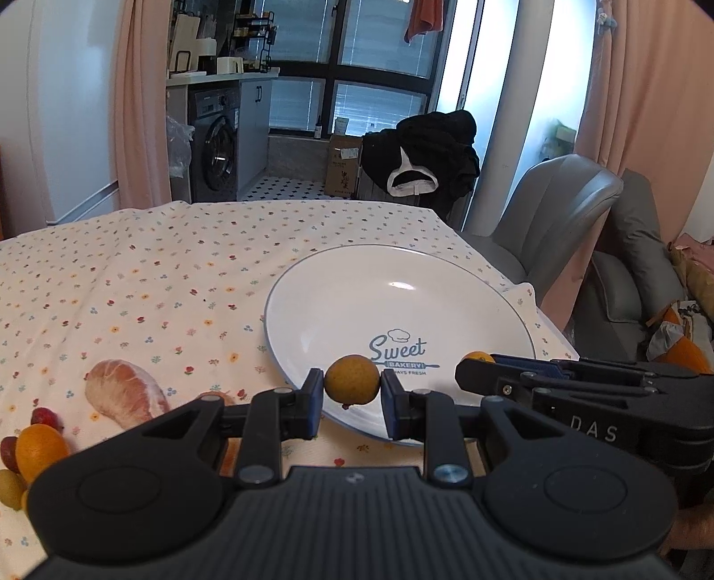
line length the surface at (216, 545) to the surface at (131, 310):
28 centimetres.
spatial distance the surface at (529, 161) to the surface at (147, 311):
129 centimetres.
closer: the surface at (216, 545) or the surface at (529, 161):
The surface at (216, 545).
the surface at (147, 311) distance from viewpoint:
25 centimetres.
